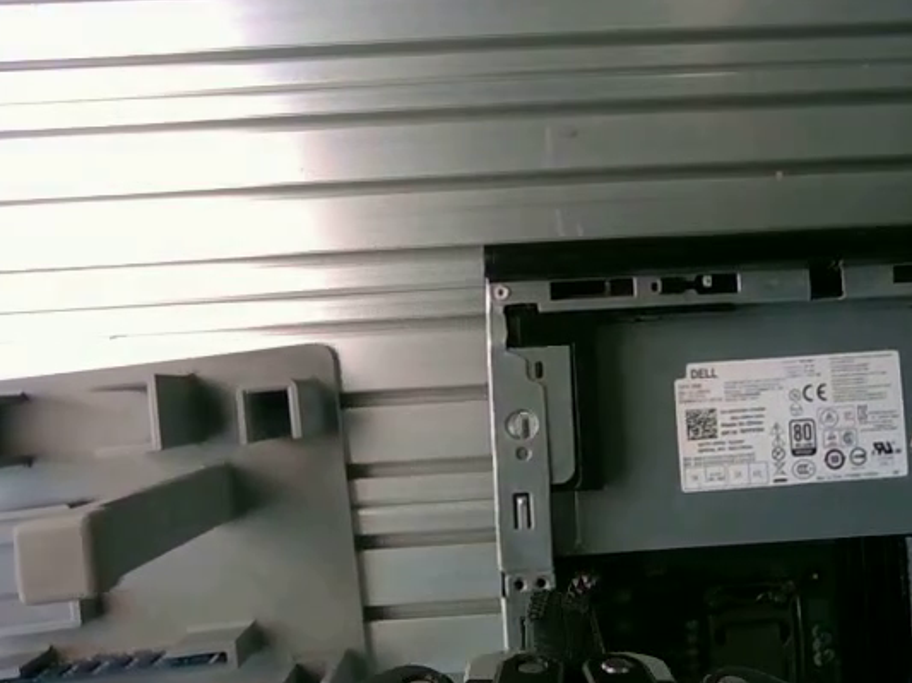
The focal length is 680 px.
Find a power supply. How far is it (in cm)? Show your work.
Position in the image: (760, 432)
Edges: (740, 308), (756, 544)
Size in the image = sqrt((756 - 740)^2 + (544 - 308)^2) = 237 px
Actual size ≈ 7.9 cm
Distance from the camera = focal length * actual size / size in the image = 680 * 7.9 / 237 = 22.7 cm
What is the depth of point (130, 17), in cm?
38.2
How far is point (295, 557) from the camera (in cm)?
36.9
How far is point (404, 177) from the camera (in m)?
0.382
